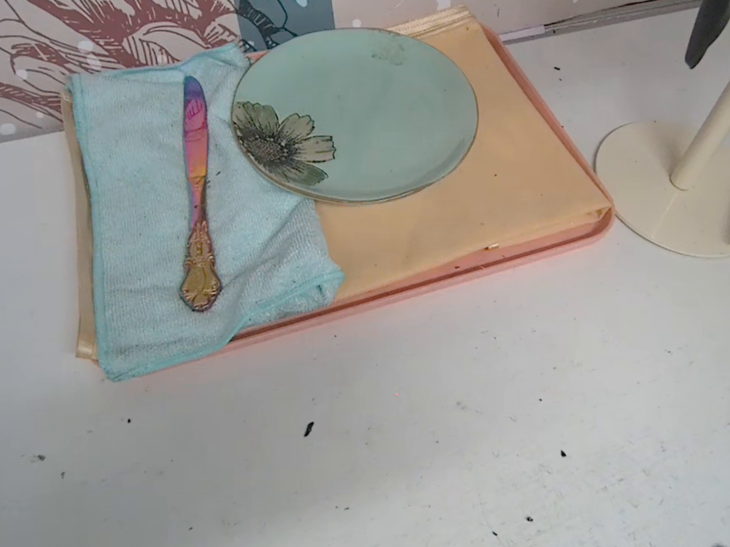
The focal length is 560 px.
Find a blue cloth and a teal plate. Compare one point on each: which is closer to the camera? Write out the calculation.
Blue cloth: pixel (282, 276), depth ≈ 34.2 cm
Teal plate: pixel (353, 120), depth ≈ 46.7 cm
Comparison: 34.2 < 46.7
Closer to the camera: blue cloth
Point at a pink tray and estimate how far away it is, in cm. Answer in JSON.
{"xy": [509, 255], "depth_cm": 40.7}
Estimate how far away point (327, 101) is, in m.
0.477
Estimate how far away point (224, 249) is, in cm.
38.6
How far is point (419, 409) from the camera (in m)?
0.344
